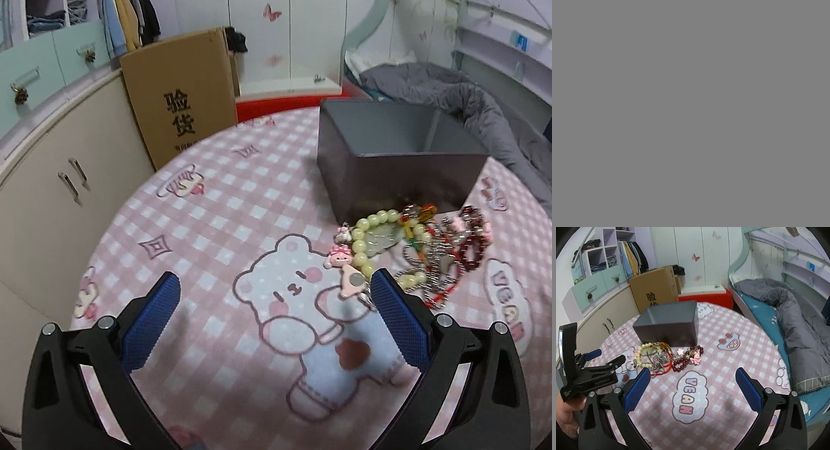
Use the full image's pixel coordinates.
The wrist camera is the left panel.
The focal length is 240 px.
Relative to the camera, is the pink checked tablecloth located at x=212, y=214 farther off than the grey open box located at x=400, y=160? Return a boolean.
True
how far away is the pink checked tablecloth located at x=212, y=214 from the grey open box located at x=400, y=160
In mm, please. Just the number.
153
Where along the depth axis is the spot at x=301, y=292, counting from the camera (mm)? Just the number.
150
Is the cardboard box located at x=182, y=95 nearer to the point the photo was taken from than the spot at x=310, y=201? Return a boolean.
False
